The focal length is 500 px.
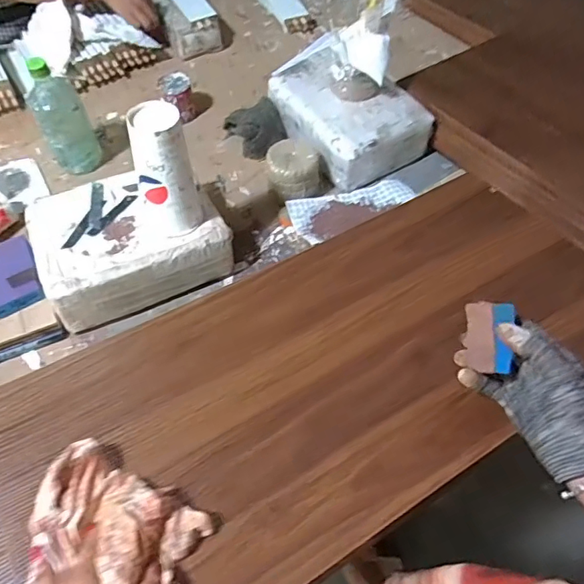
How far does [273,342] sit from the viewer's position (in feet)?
1.910

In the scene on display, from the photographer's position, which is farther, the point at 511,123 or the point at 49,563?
the point at 511,123

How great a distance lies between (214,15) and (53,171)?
1.724 ft

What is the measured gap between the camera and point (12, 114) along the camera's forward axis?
1041mm

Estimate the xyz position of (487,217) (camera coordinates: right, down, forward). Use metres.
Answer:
(0.275, -0.105, 0.700)

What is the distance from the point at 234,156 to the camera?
0.991 meters

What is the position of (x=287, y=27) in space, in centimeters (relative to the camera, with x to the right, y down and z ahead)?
(-1.1, -65.7, 123.5)

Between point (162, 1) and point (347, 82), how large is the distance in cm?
55.0

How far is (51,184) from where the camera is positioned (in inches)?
36.69

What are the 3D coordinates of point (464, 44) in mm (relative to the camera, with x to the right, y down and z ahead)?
(427, -612, 1231)

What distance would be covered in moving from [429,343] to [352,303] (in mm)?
112

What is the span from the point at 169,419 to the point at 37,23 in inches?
38.16

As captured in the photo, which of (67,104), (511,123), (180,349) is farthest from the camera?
(511,123)

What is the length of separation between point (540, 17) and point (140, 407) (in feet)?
4.756

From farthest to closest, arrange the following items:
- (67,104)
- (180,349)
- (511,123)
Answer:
(511,123) → (67,104) → (180,349)

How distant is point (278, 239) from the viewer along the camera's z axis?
2.850 feet

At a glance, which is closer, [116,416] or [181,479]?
[181,479]

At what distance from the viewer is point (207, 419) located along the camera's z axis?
0.513m

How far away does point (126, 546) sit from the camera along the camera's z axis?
1.296ft

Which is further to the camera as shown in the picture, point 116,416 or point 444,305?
point 444,305

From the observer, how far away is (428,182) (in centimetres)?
103.8

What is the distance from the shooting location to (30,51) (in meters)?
1.085

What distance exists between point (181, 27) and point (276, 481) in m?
1.040
